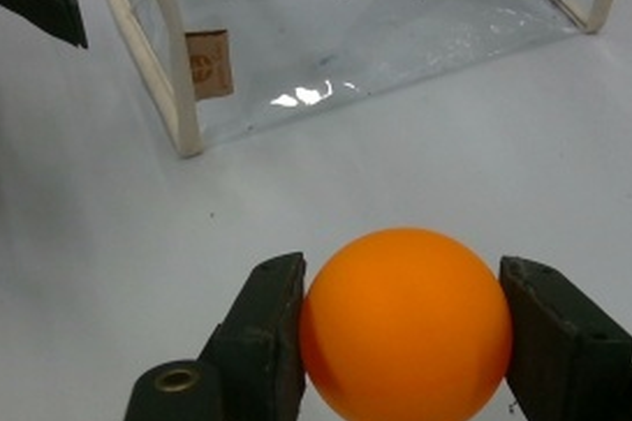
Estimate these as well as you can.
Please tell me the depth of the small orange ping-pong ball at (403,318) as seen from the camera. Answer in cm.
The estimated depth of the small orange ping-pong ball at (403,318) from the camera is 7.9 centimeters.
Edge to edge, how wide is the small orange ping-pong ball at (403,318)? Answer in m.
Side to side, the width of the small orange ping-pong ball at (403,318) is about 0.036 meters.
